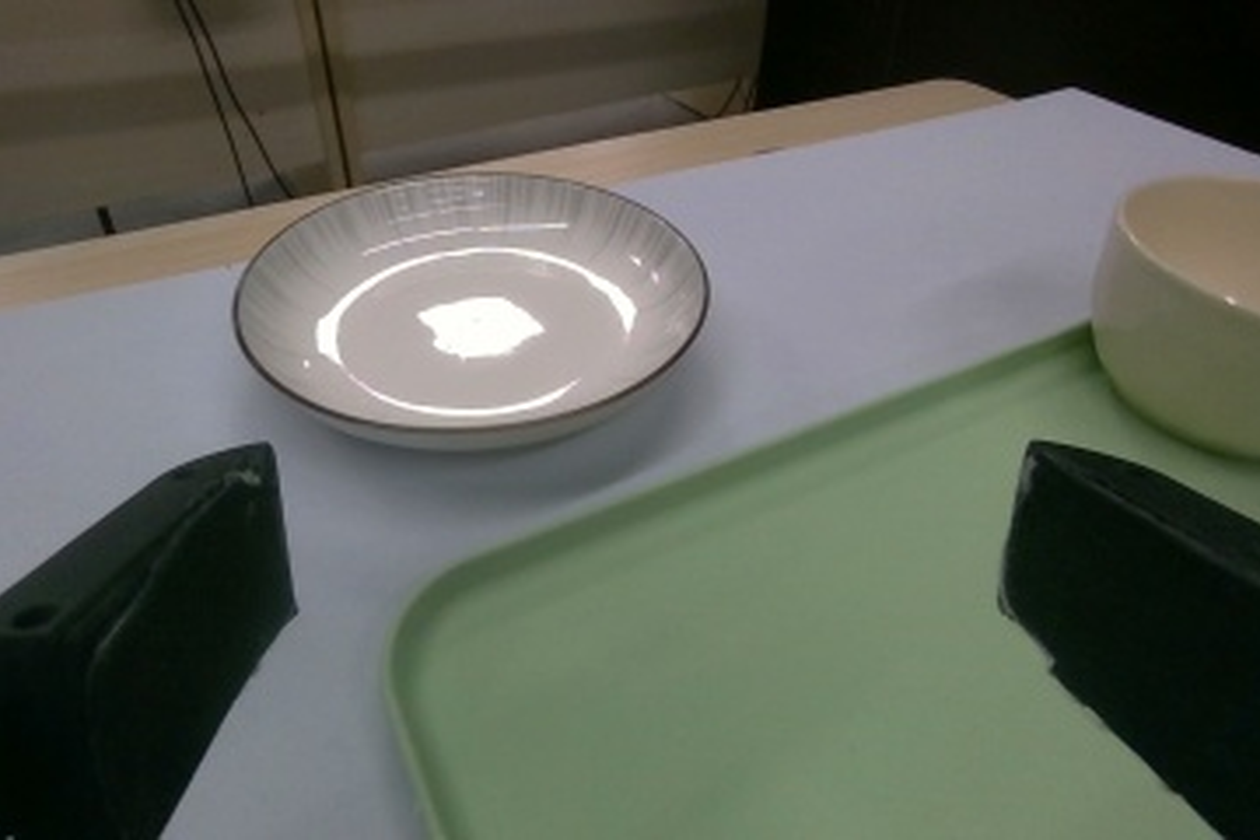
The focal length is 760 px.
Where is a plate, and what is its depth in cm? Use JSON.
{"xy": [470, 306], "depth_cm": 32.6}
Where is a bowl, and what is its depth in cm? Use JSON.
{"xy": [1209, 316], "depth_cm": 24.1}
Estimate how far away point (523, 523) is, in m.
0.247
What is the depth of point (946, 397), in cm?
28.5
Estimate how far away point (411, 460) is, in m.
0.267
